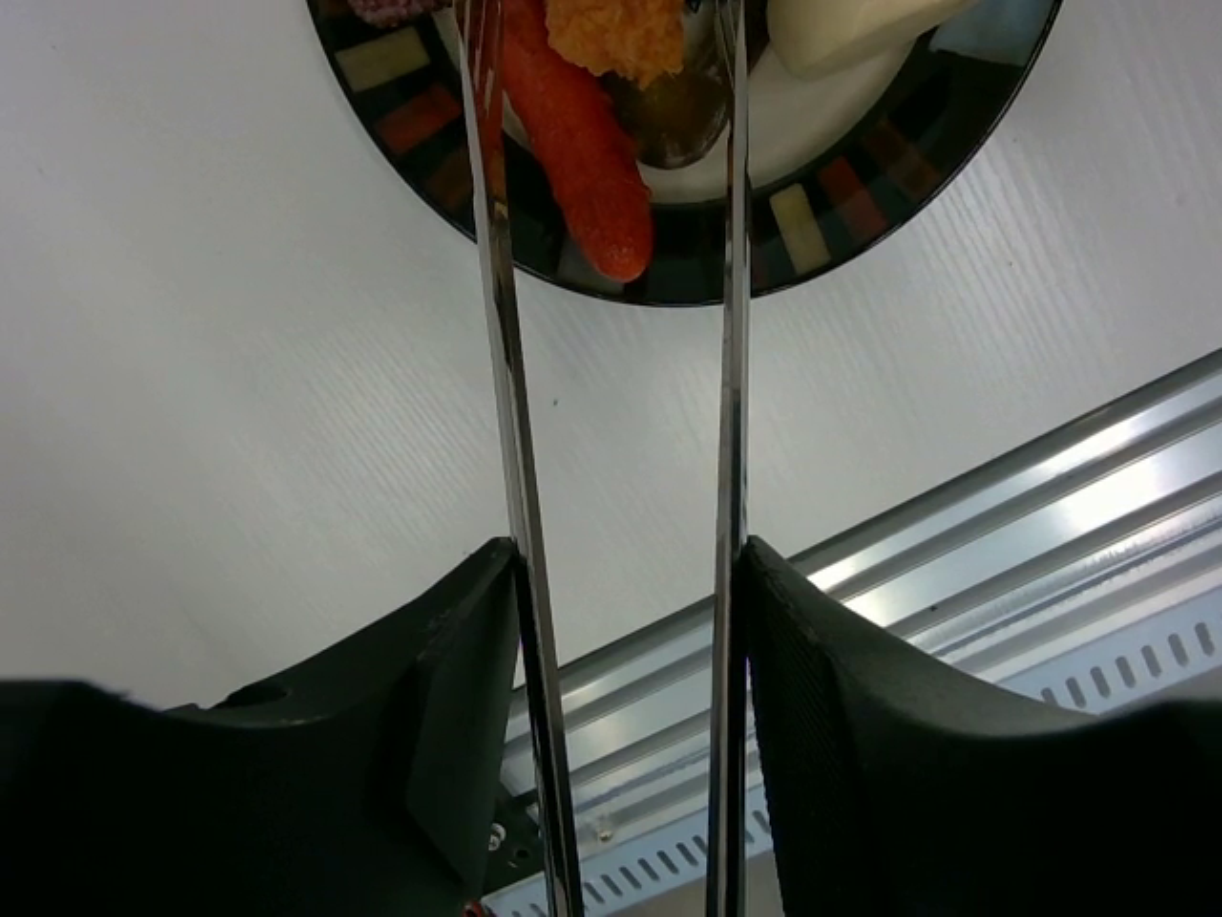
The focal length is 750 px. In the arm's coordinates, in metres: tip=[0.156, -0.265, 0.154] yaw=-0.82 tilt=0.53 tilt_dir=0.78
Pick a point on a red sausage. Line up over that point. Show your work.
Red sausage: pixel (579, 142)
Where the gripper would land: (636, 384)
Error right in the image ≈ -0.016 m
Error up in the image ≈ 0.084 m
Image right, in the arm's axes = (cos(yaw), sin(yaw)) = (cos(-0.82), sin(-0.82)) = (0.682, -0.731)
Image up, in the arm's axes = (-sin(yaw), cos(yaw)) = (0.731, 0.682)
Move = error right · image right + error up · image up = -0.016 · (0.682, -0.731) + 0.084 · (0.731, 0.682) = (0.050, 0.069) m
Target = tip + move = (0.156, -0.265) + (0.050, 0.069) = (0.206, -0.196) m
Distance to move = √(0.050² + 0.069²) = 0.085 m
Already lined up (within 0.02 m)? 0.085 ≥ 0.02, so no
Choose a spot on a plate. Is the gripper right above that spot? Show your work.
Plate: pixel (854, 148)
Where the gripper would land: (636, 384)
Error right in the image ≈ 0.070 m
Error up in the image ≈ 0.082 m
Image right, in the arm's axes = (cos(yaw), sin(yaw)) = (cos(-0.82), sin(-0.82)) = (0.682, -0.731)
Image up, in the arm's axes = (-sin(yaw), cos(yaw)) = (0.731, 0.682)
Move = error right · image right + error up · image up = 0.070 · (0.682, -0.731) + 0.082 · (0.731, 0.682) = (0.108, 0.005) m
Target = tip + move = (0.156, -0.265) + (0.108, 0.005) = (0.264, -0.260) m
Distance to move = √(0.108² + 0.005²) = 0.108 m
Lined up (within 0.02 m)? 0.108 ≥ 0.02, so no
